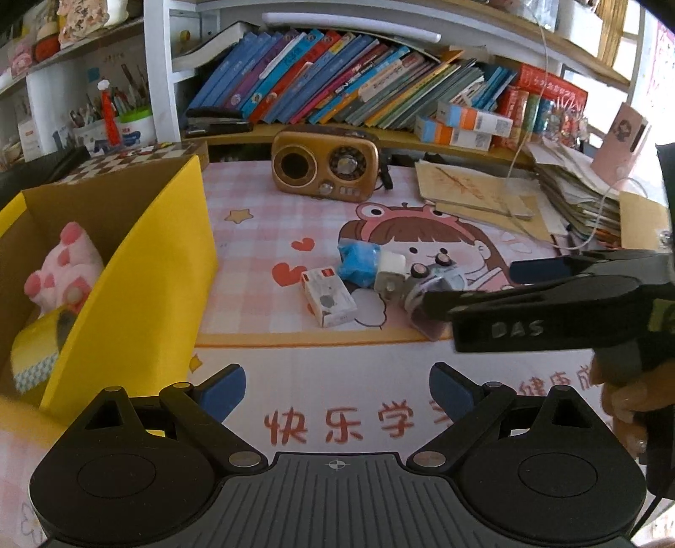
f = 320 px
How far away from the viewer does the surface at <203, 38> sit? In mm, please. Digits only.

502

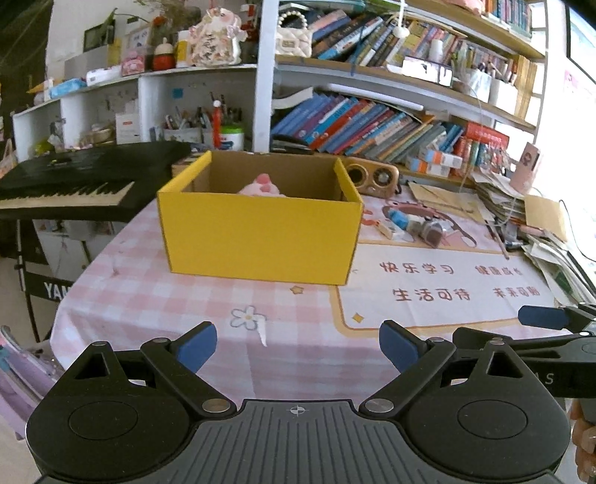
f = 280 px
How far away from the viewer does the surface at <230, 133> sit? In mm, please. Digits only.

774

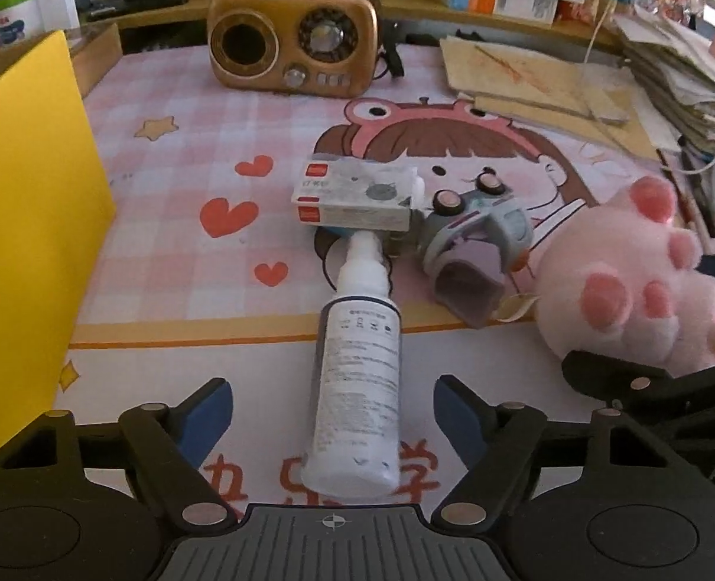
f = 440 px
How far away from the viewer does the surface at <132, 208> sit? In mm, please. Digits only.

237

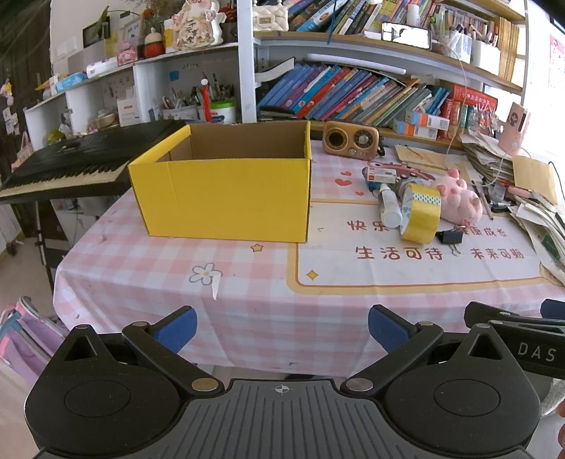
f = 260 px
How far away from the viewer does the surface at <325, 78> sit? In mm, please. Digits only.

689

